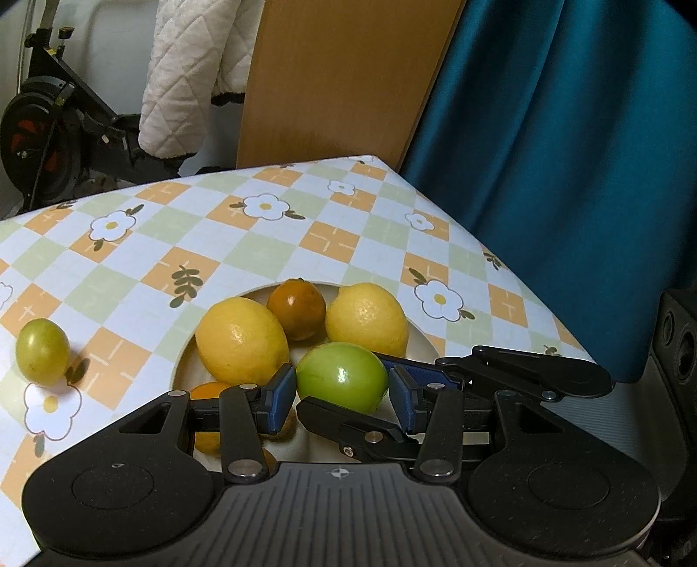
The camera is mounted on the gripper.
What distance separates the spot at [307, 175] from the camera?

Around 437 mm.

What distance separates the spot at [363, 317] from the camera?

Around 215 mm.

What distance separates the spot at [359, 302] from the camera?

Around 218 mm.

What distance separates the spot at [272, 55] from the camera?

Around 415 mm.

